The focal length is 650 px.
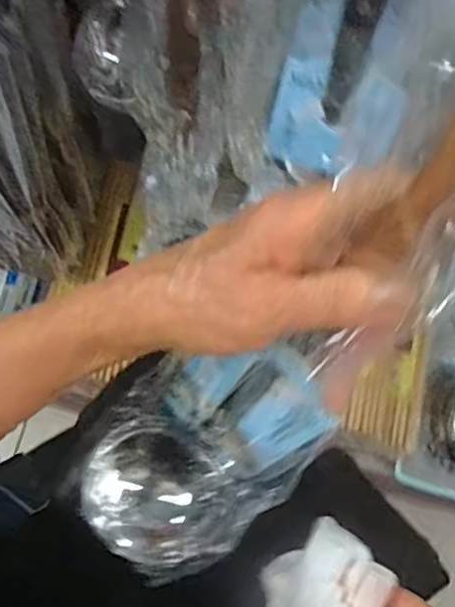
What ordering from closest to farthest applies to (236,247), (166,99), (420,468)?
(236,247)
(166,99)
(420,468)

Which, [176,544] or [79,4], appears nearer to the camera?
[176,544]

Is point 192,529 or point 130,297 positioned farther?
point 192,529

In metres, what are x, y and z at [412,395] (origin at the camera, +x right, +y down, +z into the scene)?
(0.200, 0.101, 0.707)

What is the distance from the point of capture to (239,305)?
0.816ft

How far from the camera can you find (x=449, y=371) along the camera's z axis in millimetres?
769

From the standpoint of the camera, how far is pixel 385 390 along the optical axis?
68.4 centimetres

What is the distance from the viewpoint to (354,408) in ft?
2.153

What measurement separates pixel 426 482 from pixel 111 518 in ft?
1.504

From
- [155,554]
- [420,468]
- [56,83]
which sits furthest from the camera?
[420,468]

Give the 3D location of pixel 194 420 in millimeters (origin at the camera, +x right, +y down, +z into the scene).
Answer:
(-20, 71, 386)

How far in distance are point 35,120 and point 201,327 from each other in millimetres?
317

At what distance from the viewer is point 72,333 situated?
27.1 cm

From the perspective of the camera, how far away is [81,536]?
47.3 cm

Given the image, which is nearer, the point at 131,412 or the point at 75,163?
the point at 131,412

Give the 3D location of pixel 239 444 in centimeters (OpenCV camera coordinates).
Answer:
(0.7, 8.3, 37.5)

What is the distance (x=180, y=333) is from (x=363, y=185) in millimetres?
90

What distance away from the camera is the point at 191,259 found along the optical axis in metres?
0.257

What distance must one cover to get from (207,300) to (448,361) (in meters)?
0.590

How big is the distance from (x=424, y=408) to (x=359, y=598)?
384 mm

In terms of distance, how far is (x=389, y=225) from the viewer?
240mm

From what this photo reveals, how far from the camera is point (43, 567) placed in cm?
46.1

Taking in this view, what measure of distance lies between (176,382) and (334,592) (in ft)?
0.497
